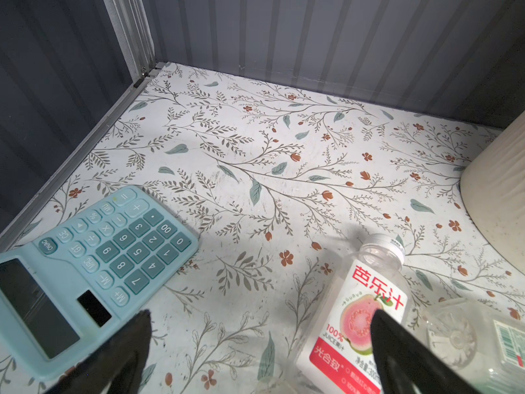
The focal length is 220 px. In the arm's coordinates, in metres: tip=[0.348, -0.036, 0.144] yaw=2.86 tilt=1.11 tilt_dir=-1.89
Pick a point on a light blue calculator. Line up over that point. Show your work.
Light blue calculator: at (88, 266)
Where the gripper would land: (245, 352)
Error right in the image ≈ -0.145 m
Error up in the image ≈ 0.059 m
Image right, in the arm's axes = (cos(yaw), sin(yaw)) = (cos(2.86), sin(2.86)) = (-0.961, 0.278)
Image up, in the arm's axes = (-sin(yaw), cos(yaw)) = (-0.278, -0.961)
Move = error right * image right + error up * image up = -0.145 * (-0.961, 0.278) + 0.059 * (-0.278, -0.961) = (0.123, -0.097) m
New position = tip + move = (0.348, -0.036) + (0.123, -0.097) = (0.471, -0.133) m
Distance to move = sqrt(0.123^2 + (-0.097)^2) = 0.157 m
Already lined up (within 0.02 m)? 0.157 >= 0.02, so no
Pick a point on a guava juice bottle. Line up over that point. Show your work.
Guava juice bottle: at (363, 307)
Where the gripper would land: (245, 352)
Error right in the image ≈ 0.096 m
Error up in the image ≈ 0.026 m
Image right, in the arm's axes = (cos(yaw), sin(yaw)) = (cos(2.86), sin(2.86)) = (-0.961, 0.278)
Image up, in the arm's axes = (-sin(yaw), cos(yaw)) = (-0.278, -0.961)
Move = error right * image right + error up * image up = 0.096 * (-0.961, 0.278) + 0.026 * (-0.278, -0.961) = (-0.099, 0.002) m
New position = tip + move = (0.348, -0.036) + (-0.099, 0.002) = (0.249, -0.034) m
Distance to move = sqrt((-0.099)^2 + 0.002^2) = 0.099 m
Already lined up (within 0.02 m)? 0.099 >= 0.02, so no
